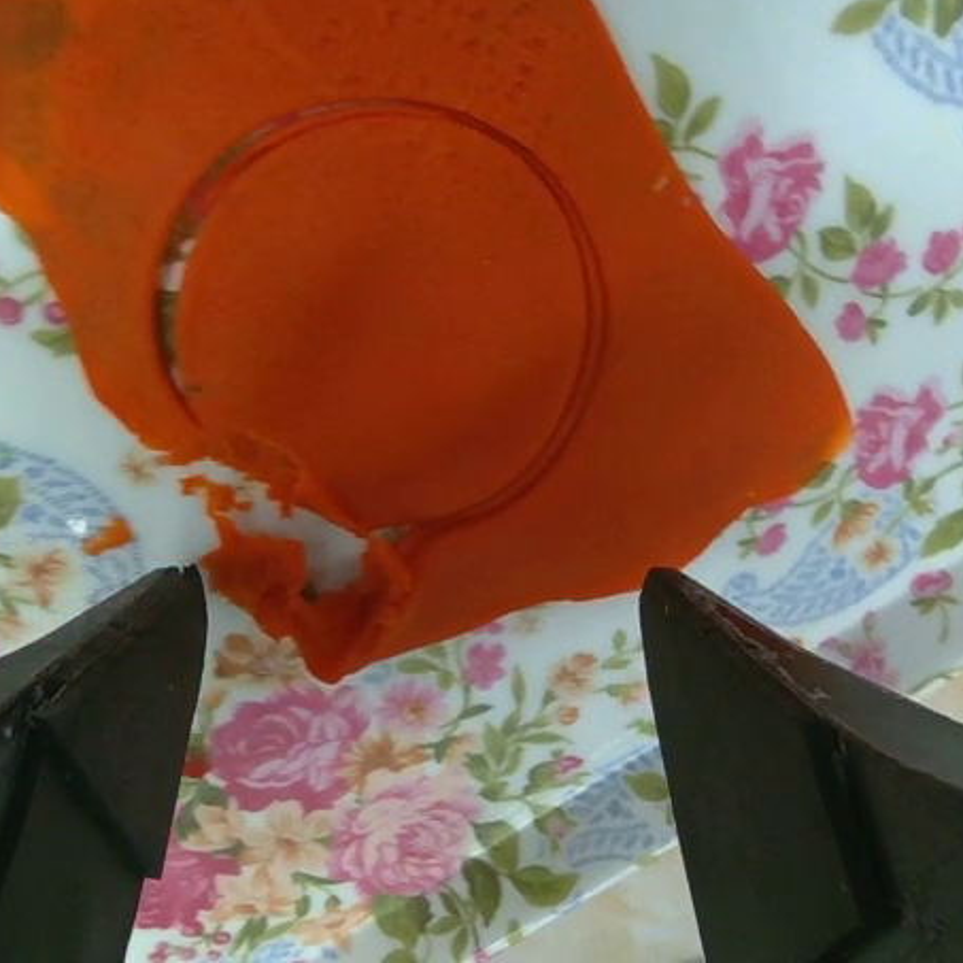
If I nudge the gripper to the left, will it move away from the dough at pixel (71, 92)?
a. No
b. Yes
a

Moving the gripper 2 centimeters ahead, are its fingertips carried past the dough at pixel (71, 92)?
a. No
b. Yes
a

